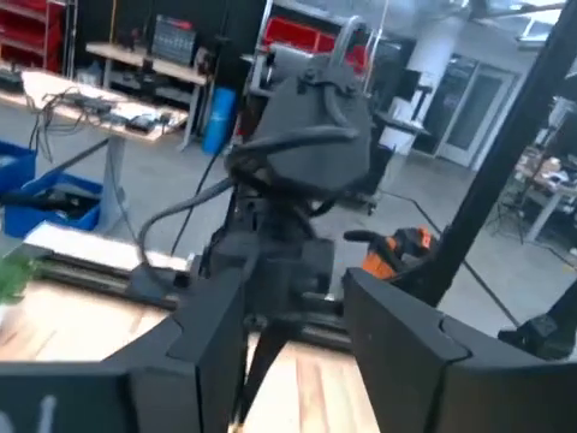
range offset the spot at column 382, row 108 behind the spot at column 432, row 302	3.3 meters
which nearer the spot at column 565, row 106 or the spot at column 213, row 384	The spot at column 213, row 384
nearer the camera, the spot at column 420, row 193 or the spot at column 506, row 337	The spot at column 506, row 337
